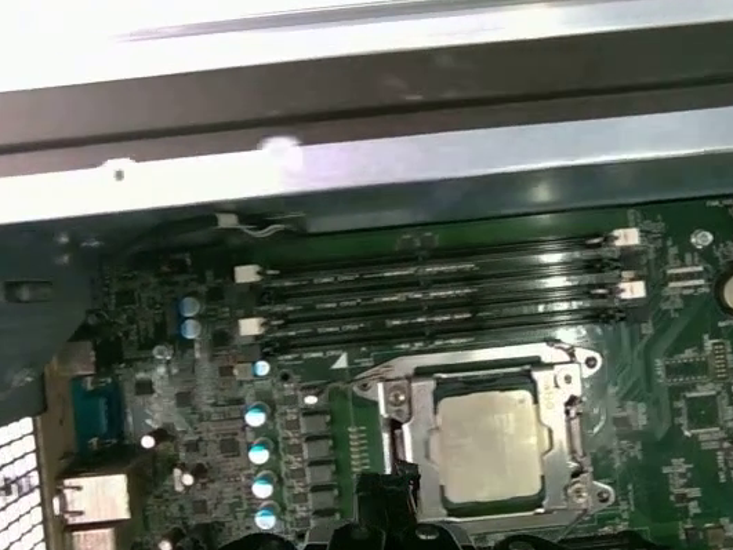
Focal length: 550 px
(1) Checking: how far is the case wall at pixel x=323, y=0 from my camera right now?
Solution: 0.247 m
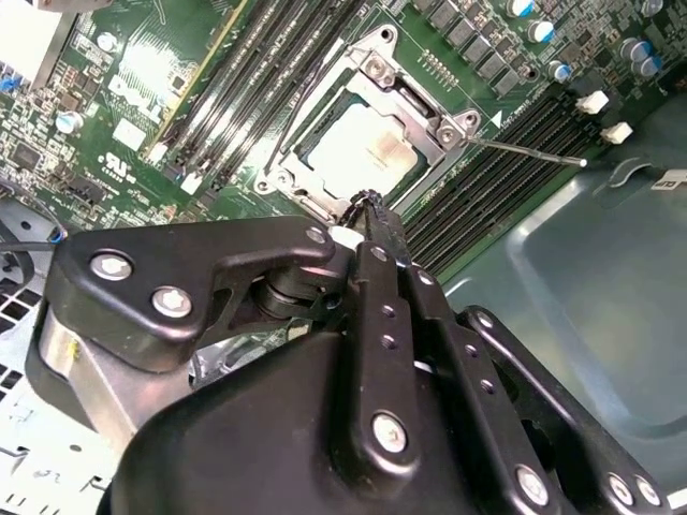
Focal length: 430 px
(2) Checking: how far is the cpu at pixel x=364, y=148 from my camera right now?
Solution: 0.206 m
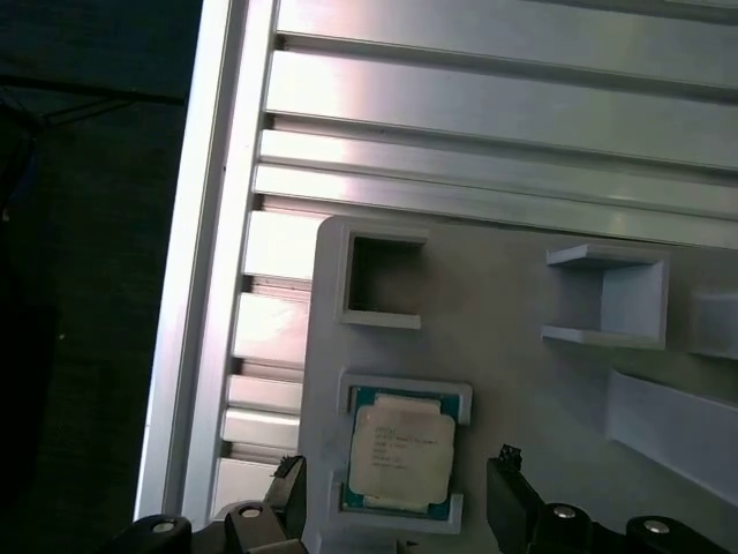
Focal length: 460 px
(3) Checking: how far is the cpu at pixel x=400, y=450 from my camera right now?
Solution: 0.195 m
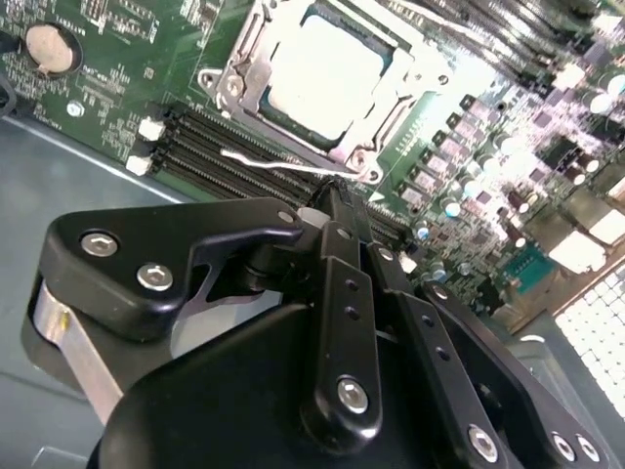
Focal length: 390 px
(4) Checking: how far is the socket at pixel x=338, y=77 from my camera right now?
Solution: 0.172 m
